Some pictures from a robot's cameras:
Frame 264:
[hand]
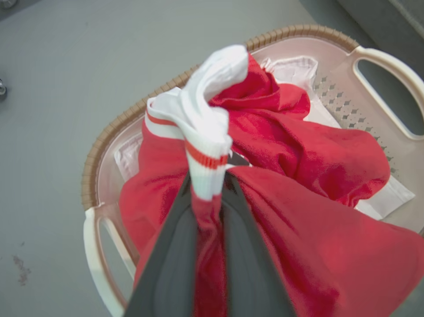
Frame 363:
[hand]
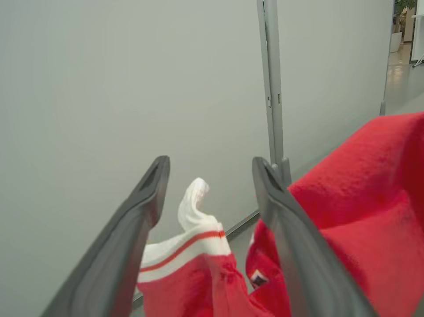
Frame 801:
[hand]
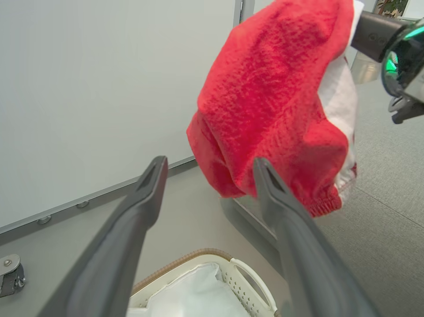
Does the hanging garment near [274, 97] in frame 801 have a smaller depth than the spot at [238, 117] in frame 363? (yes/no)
yes

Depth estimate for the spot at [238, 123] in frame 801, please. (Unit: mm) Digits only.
156

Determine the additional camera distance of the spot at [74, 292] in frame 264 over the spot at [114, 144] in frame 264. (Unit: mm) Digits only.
105

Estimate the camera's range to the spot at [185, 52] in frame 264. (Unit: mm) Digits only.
360

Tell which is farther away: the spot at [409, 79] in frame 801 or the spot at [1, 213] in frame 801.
spot at [1, 213] in frame 801

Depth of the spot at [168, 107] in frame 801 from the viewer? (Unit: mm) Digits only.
665

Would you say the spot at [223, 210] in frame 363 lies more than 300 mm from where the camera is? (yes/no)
yes

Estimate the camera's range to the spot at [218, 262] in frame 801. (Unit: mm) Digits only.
453

